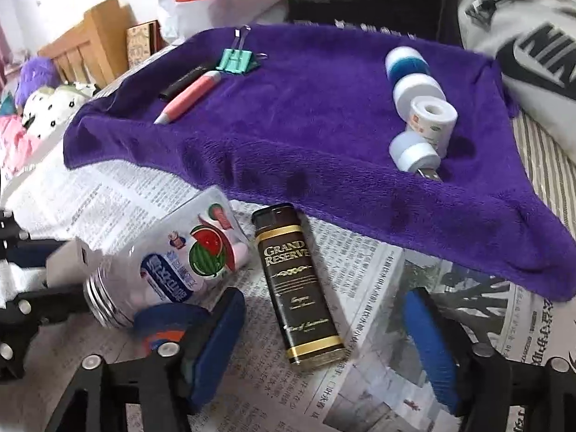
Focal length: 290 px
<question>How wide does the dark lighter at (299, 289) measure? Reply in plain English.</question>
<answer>The dark lighter at (299, 289) measures 2.2 centimetres across.</answer>
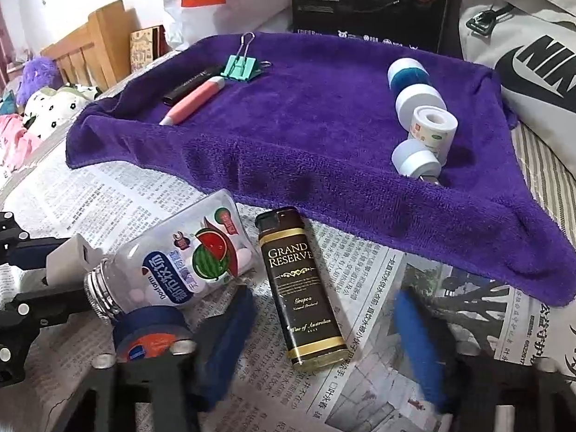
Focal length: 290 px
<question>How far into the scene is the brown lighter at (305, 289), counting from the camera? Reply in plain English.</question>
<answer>The range from the camera to the brown lighter at (305, 289) is 11.6 centimetres.</answer>
